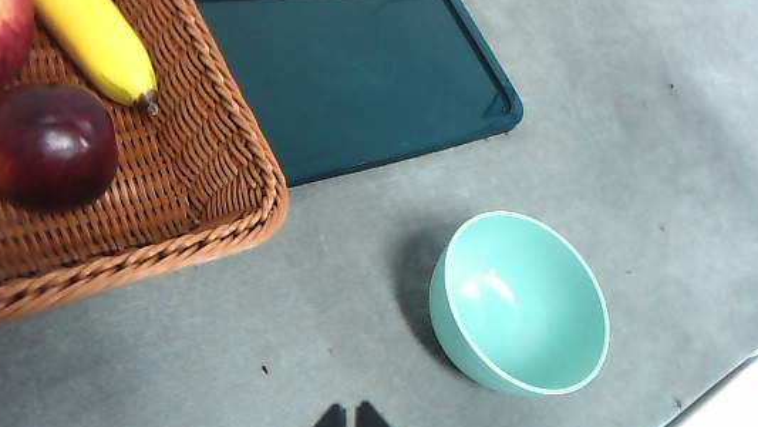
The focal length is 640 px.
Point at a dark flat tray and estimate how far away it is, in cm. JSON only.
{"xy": [349, 67], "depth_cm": 49.1}
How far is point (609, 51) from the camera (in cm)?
65.8
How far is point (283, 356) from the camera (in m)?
0.37
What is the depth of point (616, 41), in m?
0.67
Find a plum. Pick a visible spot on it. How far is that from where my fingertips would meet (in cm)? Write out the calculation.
Where the fingertips would meet: at (357, 422), depth: about 12.3 cm
Plum: at (50, 144), depth: about 29.9 cm
Ahead = object depth - fingertip depth = 29.9 - 12.3 = 17.6 cm
Right of the fingertips: about -14.0 cm
Down from the fingertips: about -8.6 cm
Total distance = sqrt(ahead^2 + right^2 + down^2) = sqrt(17.6^2 + (-14.0)^2 + (-8.6)^2) = 24.1 cm
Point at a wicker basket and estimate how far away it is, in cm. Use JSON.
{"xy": [206, 197], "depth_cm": 37.3}
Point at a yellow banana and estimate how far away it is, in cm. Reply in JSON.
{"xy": [76, 9], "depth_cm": 35.4}
